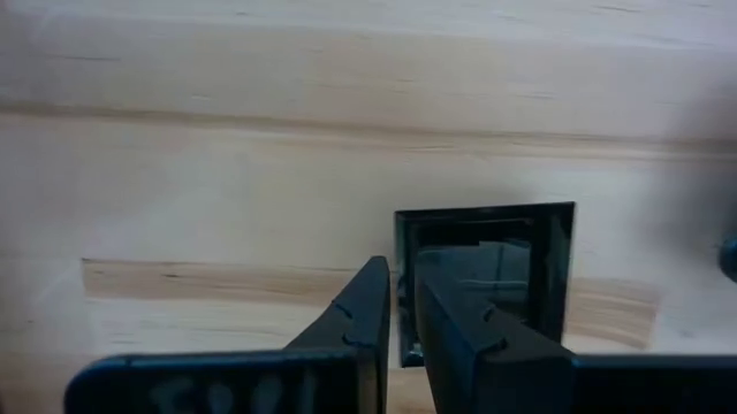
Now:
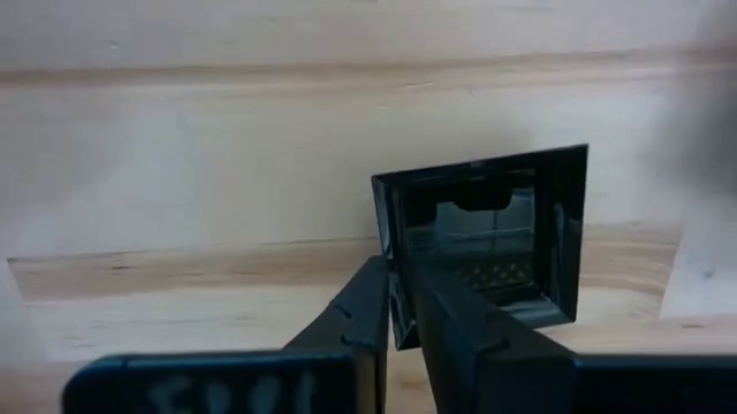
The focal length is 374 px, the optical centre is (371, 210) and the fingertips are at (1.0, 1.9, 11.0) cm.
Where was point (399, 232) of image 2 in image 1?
[412, 261]
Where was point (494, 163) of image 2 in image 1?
[497, 211]
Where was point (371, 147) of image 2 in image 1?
[395, 192]
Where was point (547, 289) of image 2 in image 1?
[538, 325]
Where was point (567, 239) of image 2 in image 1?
[555, 283]
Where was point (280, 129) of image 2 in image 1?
[321, 171]
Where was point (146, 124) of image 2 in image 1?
[211, 159]
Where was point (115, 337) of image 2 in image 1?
[158, 337]
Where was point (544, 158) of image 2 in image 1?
[539, 209]
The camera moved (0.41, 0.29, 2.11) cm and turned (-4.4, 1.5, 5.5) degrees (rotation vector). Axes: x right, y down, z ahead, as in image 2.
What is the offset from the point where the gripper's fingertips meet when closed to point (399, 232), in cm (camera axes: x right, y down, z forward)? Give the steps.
Same point in image 1: (412, 261)
Lens distortion: small
Corrected for the turn = (412, 261) rotated by (4.4, -1.5, -5.5) degrees = (405, 228)
Disparity in x = 405 − 399 = 6 px, too small to triangulate
Depth by eye ≈ 11.4 cm
Right of the camera = (x − centre x) × depth / focal length = (399 − 371) × 11.4 / 374 = 0.9 cm
Down from the camera = (y − centre y) × depth / focal length = (232 − 210) × 11.4 / 374 = 0.7 cm
From the fingertips = (right, down, depth) − fingertips = (0.9, 0.7, 11.4) − (1.0, 1.9, 11.0) = (-0.1, -1.2, 0.4) cm
If I closed now, would that point be between the fingertips? maybe
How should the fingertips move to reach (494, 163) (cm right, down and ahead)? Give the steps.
Same point in image 1: (497, 211)
Lens distortion: small
Corrected for the turn = (497, 211) rotated by (4.4, -1.5, -5.5) degrees = (485, 171)
Disparity in x = 485 − 494 = -9 px, too small to triangulate
Depth by eye ≈ 11.1 cm
Right of the camera = (x − centre x) × depth / focal length = (494 − 371) × 11.1 / 374 = 3.7 cm
Down from the camera = (y − centre y) × depth / focal length = (163 − 210) × 11.1 / 374 = -1.4 cm
From the fingertips = (right, down, depth) − fingertips = (3.7, -1.4, 11.1) − (1.0, 1.9, 11.0) = (2.7, -3.3, 0.1) cm
If I closed now, would that point be between the fingertips? no
